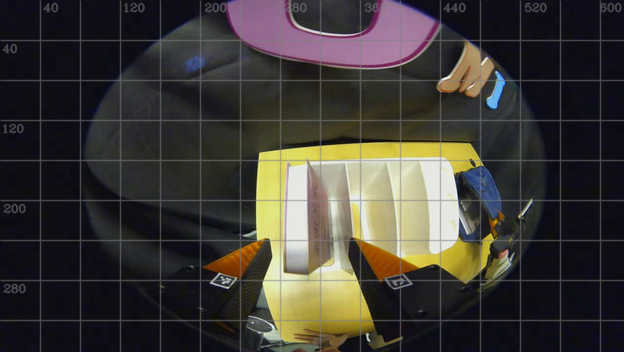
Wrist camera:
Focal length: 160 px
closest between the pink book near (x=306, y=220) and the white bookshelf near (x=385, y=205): the pink book
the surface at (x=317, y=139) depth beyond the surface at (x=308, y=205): 23.5 centimeters
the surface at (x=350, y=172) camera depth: 30.8 centimeters
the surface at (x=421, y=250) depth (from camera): 25.9 centimeters
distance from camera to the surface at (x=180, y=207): 33.8 centimeters
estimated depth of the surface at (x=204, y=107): 22.5 centimeters
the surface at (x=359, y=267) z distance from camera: 10.1 centimeters
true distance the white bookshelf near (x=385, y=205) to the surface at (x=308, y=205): 16.7 centimeters
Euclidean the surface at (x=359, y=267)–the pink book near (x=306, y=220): 12.1 centimeters
